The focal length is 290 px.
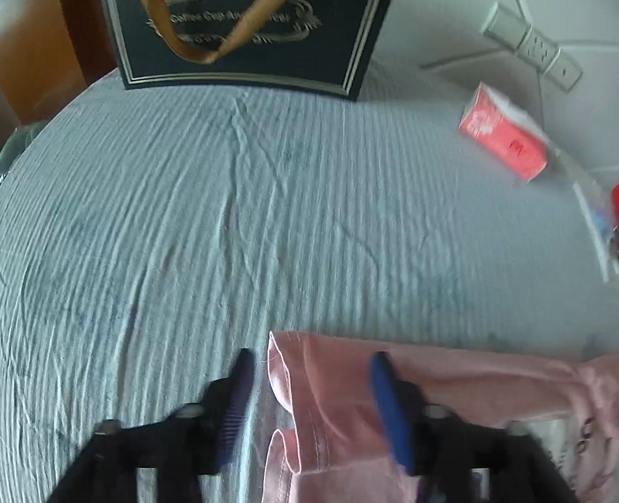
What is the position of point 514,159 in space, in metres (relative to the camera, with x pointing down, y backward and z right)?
(-0.129, -0.291, 0.266)

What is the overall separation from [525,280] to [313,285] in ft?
0.744

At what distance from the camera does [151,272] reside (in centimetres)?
19.0

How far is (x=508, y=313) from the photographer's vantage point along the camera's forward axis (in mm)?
217

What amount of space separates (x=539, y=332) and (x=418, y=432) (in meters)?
0.258

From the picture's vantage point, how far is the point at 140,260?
193 millimetres

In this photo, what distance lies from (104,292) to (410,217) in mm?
263

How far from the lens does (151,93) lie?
27.8 centimetres

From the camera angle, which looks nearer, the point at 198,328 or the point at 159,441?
the point at 159,441

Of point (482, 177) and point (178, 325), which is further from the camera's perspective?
point (482, 177)

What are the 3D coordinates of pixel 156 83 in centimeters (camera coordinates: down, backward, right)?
(-21.9, -27.8, -19.1)

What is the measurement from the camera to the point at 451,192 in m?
0.267

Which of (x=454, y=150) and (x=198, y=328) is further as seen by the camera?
(x=454, y=150)

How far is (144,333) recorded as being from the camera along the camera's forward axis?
171 millimetres

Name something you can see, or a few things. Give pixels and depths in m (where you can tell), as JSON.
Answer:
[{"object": "red carton", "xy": [504, 132], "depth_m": 0.273}, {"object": "dark gift bag", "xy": [246, 29]}, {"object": "white power strip", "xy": [534, 45]}, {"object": "pale blue crinkled bedsheet", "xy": [218, 229], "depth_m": 0.212}, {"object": "tiled floor", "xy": [614, 108]}]

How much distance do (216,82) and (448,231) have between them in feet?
0.996

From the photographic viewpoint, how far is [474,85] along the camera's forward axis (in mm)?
476

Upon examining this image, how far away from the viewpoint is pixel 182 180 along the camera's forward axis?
0.227m
